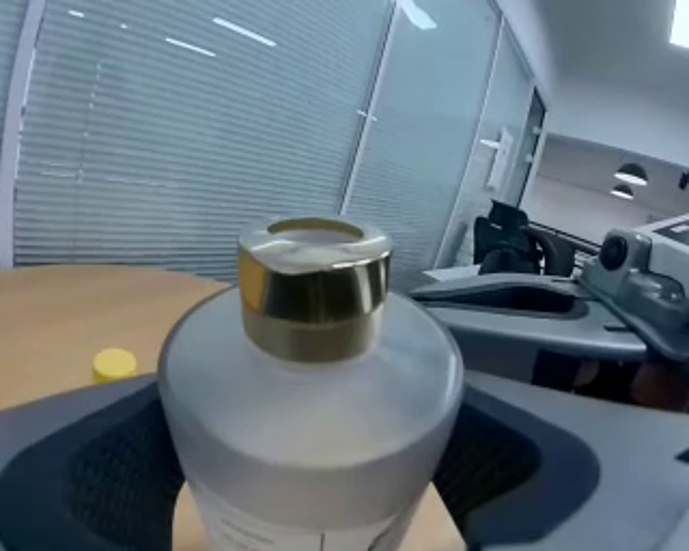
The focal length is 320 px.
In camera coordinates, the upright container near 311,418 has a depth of 6 cm.
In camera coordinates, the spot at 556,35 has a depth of 244 cm.
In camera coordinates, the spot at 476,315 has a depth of 13 cm.
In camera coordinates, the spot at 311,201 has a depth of 115 cm.
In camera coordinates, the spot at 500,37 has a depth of 169 cm.
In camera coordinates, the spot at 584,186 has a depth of 348 cm.
